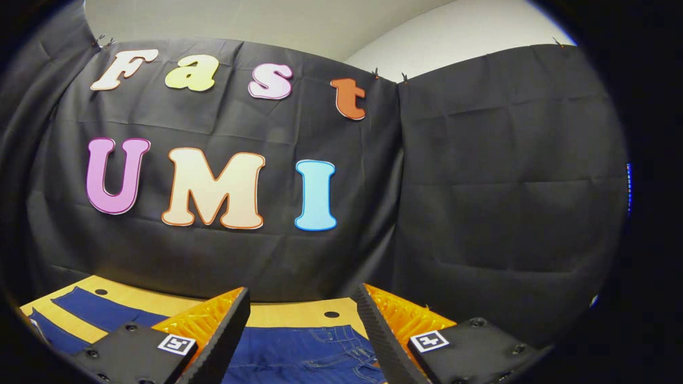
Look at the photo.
Seen from the camera, which is farther off, the table @ (276, 312) or the surface at (421, 87)? Answer: The surface at (421, 87)
Seen from the camera, which is farther off, the surface at (408, 256) or the surface at (266, 133)? Answer: The surface at (408, 256)
Seen from the camera, which is farther off, the surface at (343, 59) or the surface at (458, 57)? Answer: The surface at (343, 59)
Seen from the camera, which is farther off, the surface at (381, 212) or the surface at (296, 200)? Answer: The surface at (381, 212)
From the table @ (276, 312), how far is the surface at (381, 212)? Answer: ~61.6 centimetres
